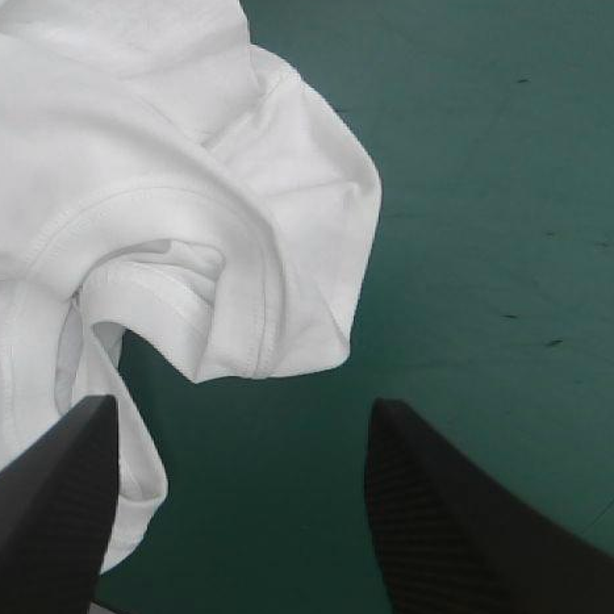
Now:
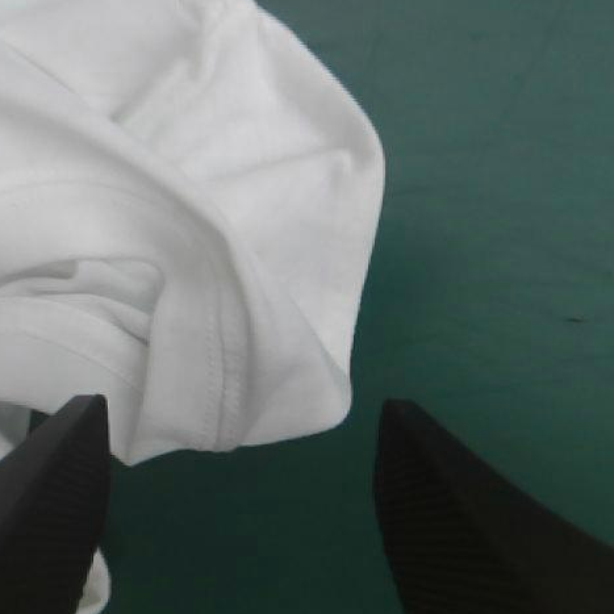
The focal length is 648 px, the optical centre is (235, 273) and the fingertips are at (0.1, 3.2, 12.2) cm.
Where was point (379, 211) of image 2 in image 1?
[376, 223]
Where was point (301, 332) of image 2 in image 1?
[318, 299]
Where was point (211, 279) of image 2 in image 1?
[259, 258]
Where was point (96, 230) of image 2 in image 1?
[184, 222]
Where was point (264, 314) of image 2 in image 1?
[295, 283]
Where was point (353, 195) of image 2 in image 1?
[358, 212]
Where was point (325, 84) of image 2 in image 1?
[344, 136]
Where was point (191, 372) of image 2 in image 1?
[242, 319]
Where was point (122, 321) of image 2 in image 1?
[196, 286]
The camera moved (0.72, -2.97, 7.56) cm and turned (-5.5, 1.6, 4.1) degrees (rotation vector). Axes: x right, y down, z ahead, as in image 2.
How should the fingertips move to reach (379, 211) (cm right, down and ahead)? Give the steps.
Match in image 1: (376, 223)
Lens distortion: small
Corrected for the turn = (376, 223) rotated by (5.5, -1.6, -4.1) degrees = (353, 151)
Disparity in y = 151 - 211 = -60 px
Pixels from centre = 151 - 273 = -122 px
Depth = (focal length * move down - pixels from centre * move ahead) / disparity = (648 * (-2.97) - (-122) * 7.56) / (-60) = (-1924.56 - (-922.32)) / (-60) = -1002.24 / (-60) = 16.7 cm
Right of the camera = (x - centre x) * depth / focal length = (379 - 235) * 16.7 / 648 = 3.7 cm
Down from the camera = (y - centre y) * depth / focal length = (211 - 273) * 16.7 / 648 = -1.6 cm
Offset = (right, down, depth) - fingertips = (3.7, -1.6, 16.7) - (0.1, 3.2, 12.2) = (3.6, -4.8, 4.5) cm
Is that point where the fingertips would close? no
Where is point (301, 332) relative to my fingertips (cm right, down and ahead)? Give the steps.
Match in image 1: (318, 299)
Lens distortion: small
Corrected for the turn = (318, 299) rotated by (5.5, -1.6, -4.1) degrees = (299, 231)
Disparity in y = 231 - 332 = -101 px
Pixels from centre = 231 - 273 = -42 px
Depth = (focal length * move down - pixels from centre * move ahead) / disparity = (648 * (-2.97) - (-42) * 7.56) / (-101) = (-1924.56 - (-317.52)) / (-101) = -1607.04 / (-101) = 15.9 cm
Right of the camera = (x - centre x) * depth / focal length = (301 - 235) * 15.9 / 648 = 1.6 cm
Down from the camera = (y - centre y) * depth / focal length = (332 - 273) * 15.9 / 648 = 1.4 cm
Offset = (right, down, depth) - fingertips = (1.6, 1.4, 15.9) - (0.1, 3.2, 12.2) = (1.5, -1.8, 3.7) cm
Is that point where the fingertips would close? no
